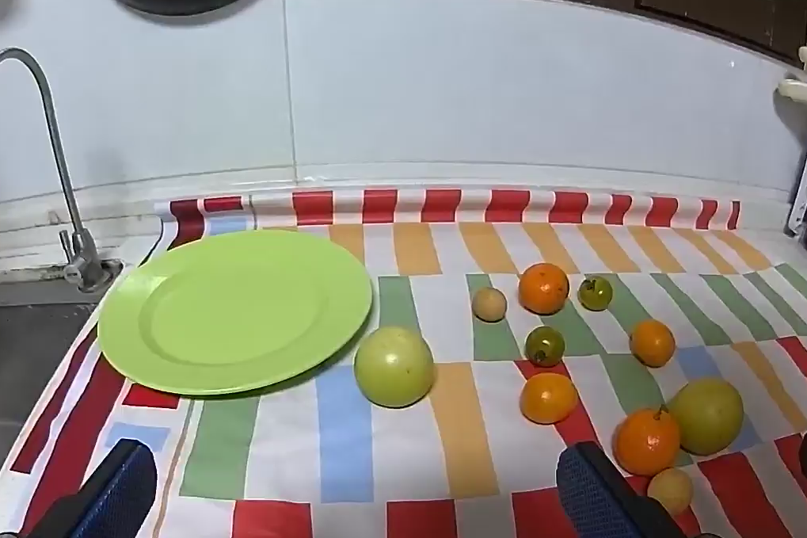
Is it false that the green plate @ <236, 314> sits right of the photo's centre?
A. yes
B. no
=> A.
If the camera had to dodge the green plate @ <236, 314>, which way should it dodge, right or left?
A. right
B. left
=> A.
